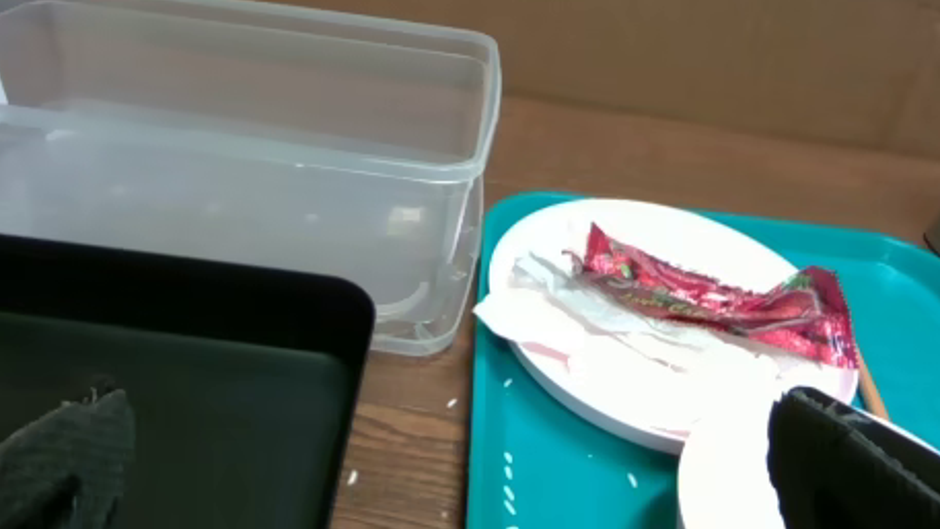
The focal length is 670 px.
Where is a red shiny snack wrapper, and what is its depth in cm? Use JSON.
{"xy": [792, 318], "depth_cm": 30.6}
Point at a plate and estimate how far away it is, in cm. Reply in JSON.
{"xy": [683, 237], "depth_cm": 41.3}
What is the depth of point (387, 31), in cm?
42.8
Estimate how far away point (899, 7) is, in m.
0.547
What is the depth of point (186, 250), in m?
0.326
